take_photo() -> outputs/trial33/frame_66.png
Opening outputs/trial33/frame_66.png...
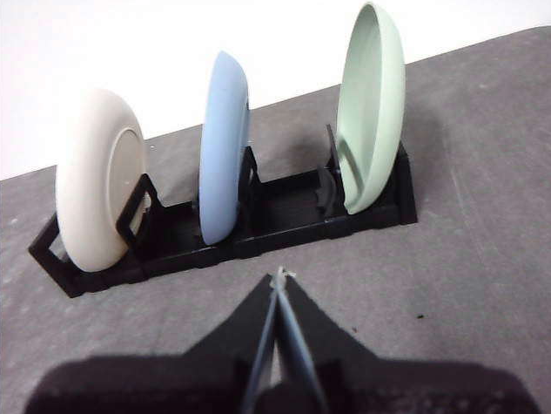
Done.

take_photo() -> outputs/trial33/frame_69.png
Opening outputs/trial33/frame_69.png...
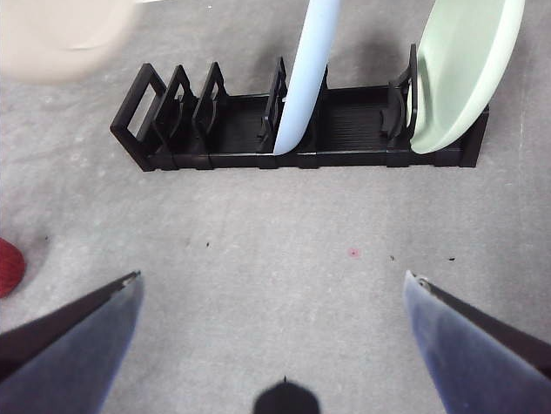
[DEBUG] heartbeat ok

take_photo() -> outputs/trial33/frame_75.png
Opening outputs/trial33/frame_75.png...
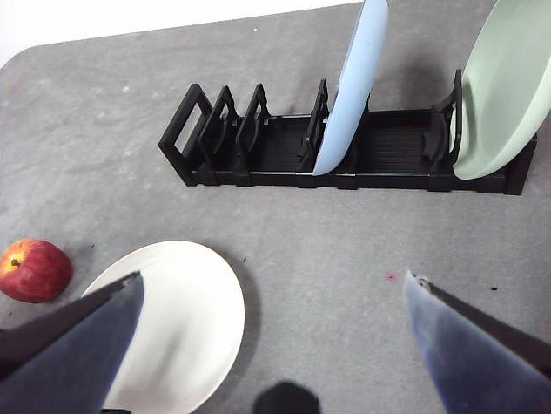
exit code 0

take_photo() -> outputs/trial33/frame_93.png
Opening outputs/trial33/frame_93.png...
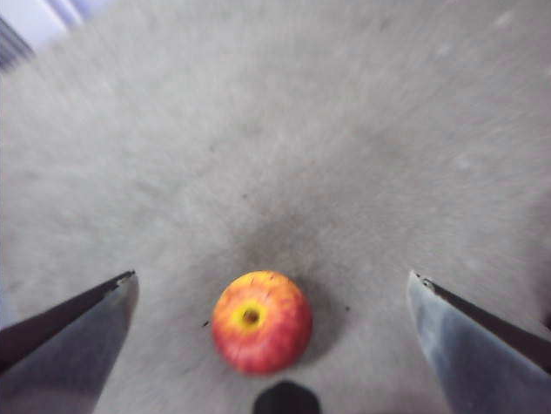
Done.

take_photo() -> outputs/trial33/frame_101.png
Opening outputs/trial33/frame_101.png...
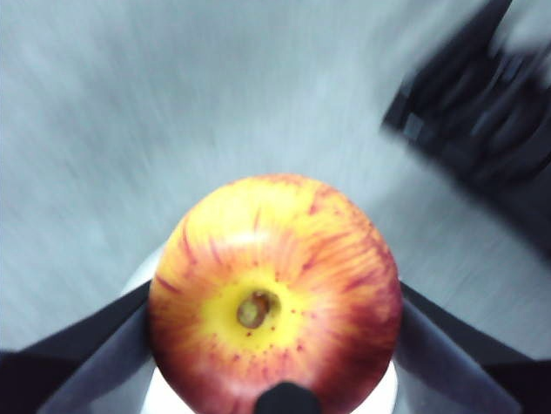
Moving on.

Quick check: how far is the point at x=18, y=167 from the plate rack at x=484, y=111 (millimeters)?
383 mm

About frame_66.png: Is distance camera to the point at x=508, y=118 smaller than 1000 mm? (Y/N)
Y

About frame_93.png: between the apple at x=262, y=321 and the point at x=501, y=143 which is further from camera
The point at x=501, y=143

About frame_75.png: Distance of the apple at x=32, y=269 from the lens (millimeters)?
437 mm

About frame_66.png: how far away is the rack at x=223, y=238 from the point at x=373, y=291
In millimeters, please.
154 mm

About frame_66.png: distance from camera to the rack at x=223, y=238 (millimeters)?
395 mm

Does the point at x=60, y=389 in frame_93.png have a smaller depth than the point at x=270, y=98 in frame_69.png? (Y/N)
Y

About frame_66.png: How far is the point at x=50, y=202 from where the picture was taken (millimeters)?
685 mm

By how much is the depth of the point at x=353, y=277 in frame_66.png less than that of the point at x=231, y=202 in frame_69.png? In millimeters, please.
97 mm

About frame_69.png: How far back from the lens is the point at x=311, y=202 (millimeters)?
432 mm

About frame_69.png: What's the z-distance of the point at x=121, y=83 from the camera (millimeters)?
636 mm

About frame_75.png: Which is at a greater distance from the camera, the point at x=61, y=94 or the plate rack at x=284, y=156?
The point at x=61, y=94

